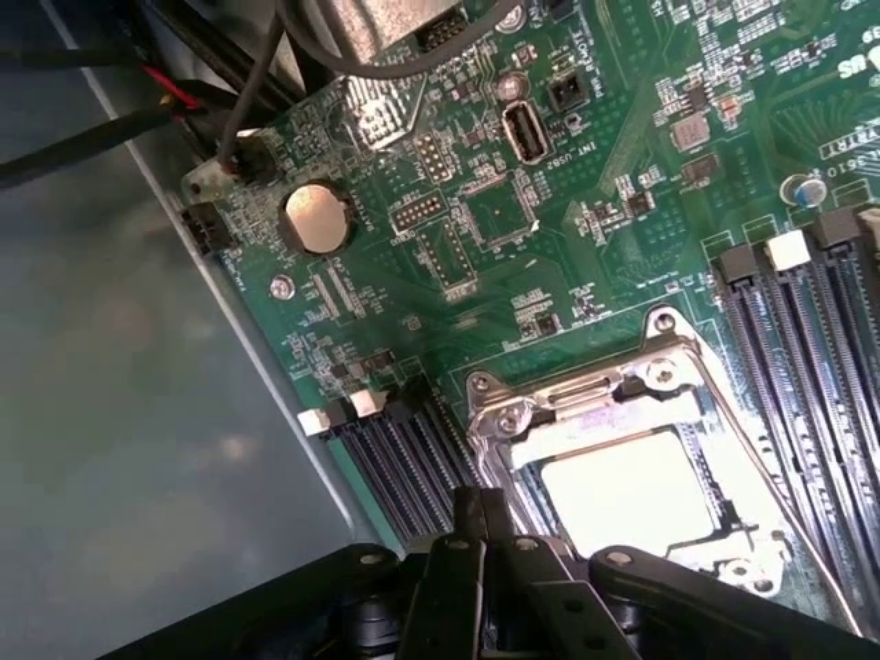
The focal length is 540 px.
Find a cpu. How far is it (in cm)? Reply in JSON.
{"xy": [630, 491], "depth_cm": 16.1}
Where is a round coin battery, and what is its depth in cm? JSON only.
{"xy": [318, 216], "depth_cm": 15.6}
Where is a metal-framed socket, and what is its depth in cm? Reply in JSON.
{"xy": [593, 400], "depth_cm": 15.5}
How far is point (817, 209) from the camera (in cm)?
13.0
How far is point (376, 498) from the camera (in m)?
0.191
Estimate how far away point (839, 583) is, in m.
0.162
